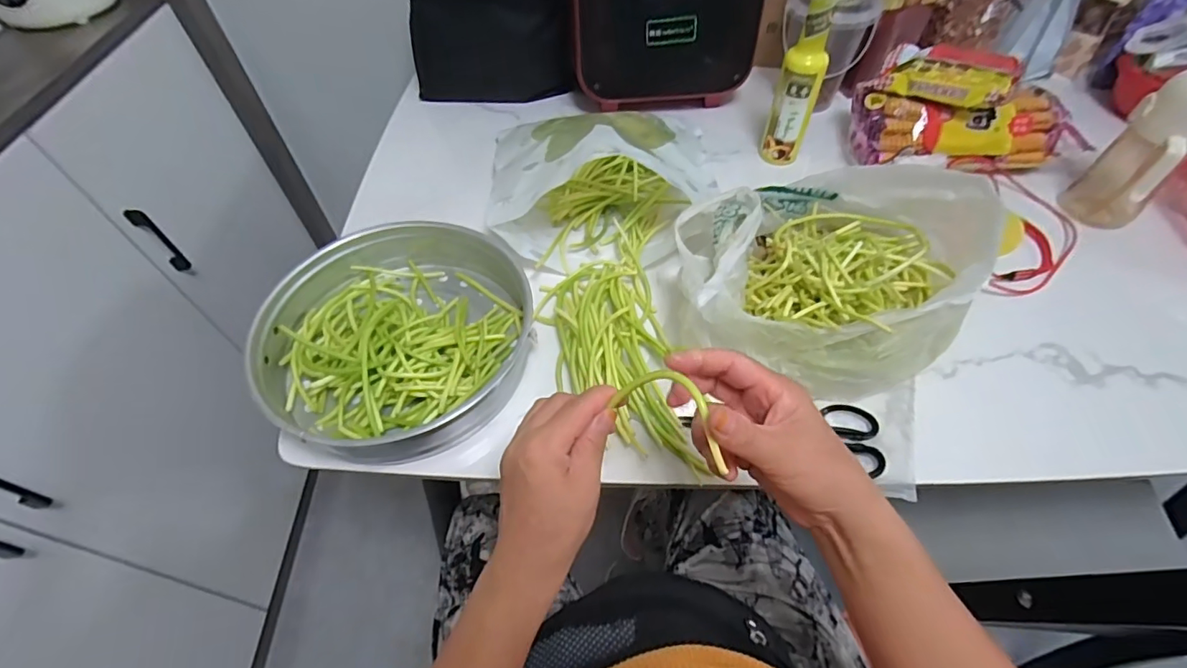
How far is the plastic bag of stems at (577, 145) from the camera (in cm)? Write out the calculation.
Opposite edges: (487, 226), (684, 123)
Real span ≈ 27.2 cm
Span in pixels = √((684 − 487)² + (226 − 123)²) = 222 px
Focal length ≈ 520 px
Depth = focal length × real span ÷ span in pixels = 520 × 27.2 ÷ 222 = 63.7 cm
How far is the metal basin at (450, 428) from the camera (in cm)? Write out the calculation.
Opposite edges: (246, 342), (533, 342)
Real span ≈ 28.9 cm
Span in pixels = 533 − 246 = 287 px
Depth = focal length × real span ÷ span in pixels = 520 × 28.9 ÷ 287 = 52.4 cm
